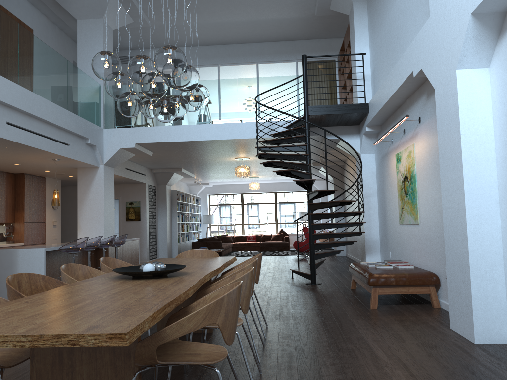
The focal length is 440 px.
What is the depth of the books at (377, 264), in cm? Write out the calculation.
Edge pixels: (367, 264), (385, 264)
True span ≈ 27.2 cm
Span in the image = 385 - 367 = 18 px
Distance from the camera = focal length × true span / span in the image = 440 × 27.2 / 18 = 664.9 cm
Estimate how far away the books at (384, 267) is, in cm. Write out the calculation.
Edge pixels: (375, 266), (392, 266)
True span ≈ 26.0 cm
Span in the image = 392 - 375 = 17 px
Distance from the camera = focal length × true span / span in the image = 440 × 26.0 / 17 = 672.9 cm
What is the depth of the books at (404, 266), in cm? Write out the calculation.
Edge pixels: (395, 266), (414, 266)
True span ≈ 26.6 cm
Span in the image = 414 - 395 = 19 px
Distance from the camera = focal length × true span / span in the image = 440 × 26.6 / 19 = 616.0 cm
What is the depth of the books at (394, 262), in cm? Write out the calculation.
Edge pixels: (384, 262), (405, 262)
True span ≈ 33.4 cm
Span in the image = 405 - 384 = 21 px
Distance from the camera = focal length × true span / span in the image = 440 × 33.4 / 21 = 699.8 cm
